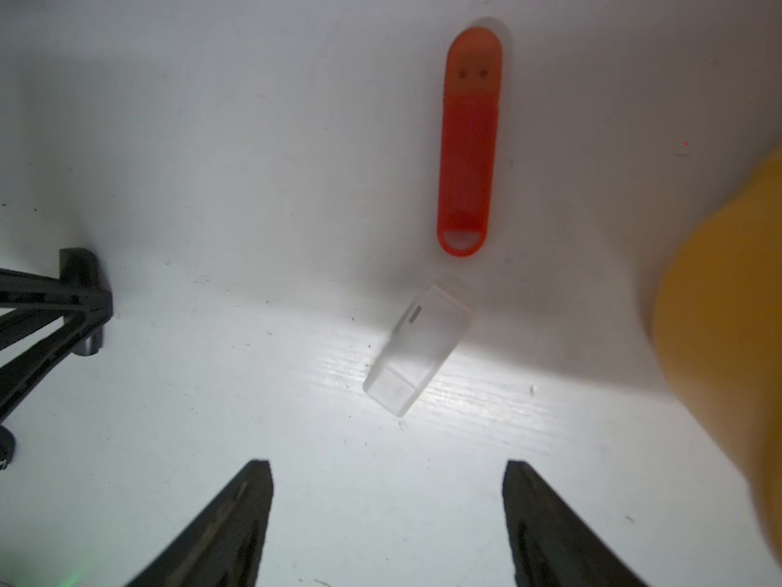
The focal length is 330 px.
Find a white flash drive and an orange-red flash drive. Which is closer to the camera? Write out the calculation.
White flash drive: at (416, 351), depth ≈ 12.9 cm
Orange-red flash drive: at (466, 142), depth ≈ 10.4 cm
Compare the depths: 10.4 < 12.9
Closer: orange-red flash drive
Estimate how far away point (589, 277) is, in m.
0.11
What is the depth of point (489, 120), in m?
0.10
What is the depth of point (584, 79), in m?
0.10
